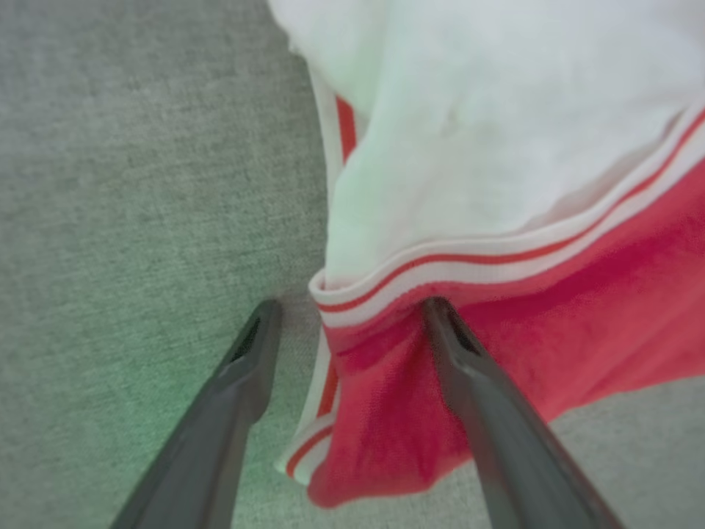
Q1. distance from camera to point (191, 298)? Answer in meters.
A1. 0.090 meters.

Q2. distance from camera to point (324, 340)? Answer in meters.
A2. 0.096 meters.

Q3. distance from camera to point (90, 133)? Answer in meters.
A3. 0.082 meters.

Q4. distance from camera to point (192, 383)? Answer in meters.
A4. 0.095 meters.

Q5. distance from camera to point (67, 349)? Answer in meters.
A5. 0.089 meters.

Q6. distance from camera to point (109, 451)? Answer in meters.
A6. 0.096 meters.

